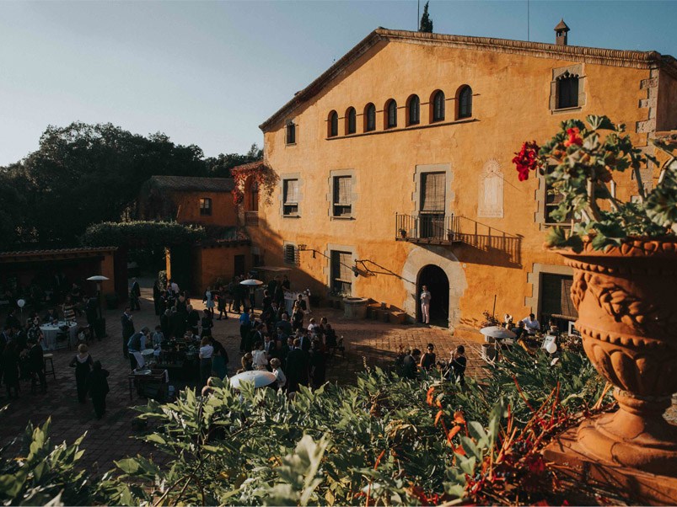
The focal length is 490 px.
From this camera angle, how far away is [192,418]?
346 cm

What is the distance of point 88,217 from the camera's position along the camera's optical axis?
37.1m

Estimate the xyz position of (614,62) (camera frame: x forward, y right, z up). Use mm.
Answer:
(13327, 7484, 5185)

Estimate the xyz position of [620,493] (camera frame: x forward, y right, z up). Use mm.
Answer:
(2421, 1389, -1183)

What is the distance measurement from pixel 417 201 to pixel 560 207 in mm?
15765

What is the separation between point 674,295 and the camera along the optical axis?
7.69ft

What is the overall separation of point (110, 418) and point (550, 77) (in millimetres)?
14755

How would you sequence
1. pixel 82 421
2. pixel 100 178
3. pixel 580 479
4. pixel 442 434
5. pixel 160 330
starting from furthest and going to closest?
pixel 100 178, pixel 160 330, pixel 82 421, pixel 442 434, pixel 580 479

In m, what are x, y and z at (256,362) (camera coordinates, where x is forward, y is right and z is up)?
(10.41, -1.74, -2.32)

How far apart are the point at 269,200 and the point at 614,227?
75.1 ft

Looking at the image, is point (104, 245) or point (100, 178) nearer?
point (104, 245)

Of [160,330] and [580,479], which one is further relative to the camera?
[160,330]

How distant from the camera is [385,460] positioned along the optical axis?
3063 millimetres

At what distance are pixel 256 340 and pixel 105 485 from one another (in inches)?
384

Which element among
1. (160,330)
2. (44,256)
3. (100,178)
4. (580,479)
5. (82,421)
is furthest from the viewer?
(100,178)

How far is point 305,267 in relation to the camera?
2275cm

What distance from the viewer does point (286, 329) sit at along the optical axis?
13.5 metres

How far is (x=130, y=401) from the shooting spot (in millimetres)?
11199

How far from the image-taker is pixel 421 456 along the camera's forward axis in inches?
121

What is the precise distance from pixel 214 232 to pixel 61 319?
15.5 metres

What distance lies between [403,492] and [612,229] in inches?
62.9

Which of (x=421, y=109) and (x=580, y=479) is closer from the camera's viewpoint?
(x=580, y=479)

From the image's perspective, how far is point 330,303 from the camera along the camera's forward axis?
71.2 ft
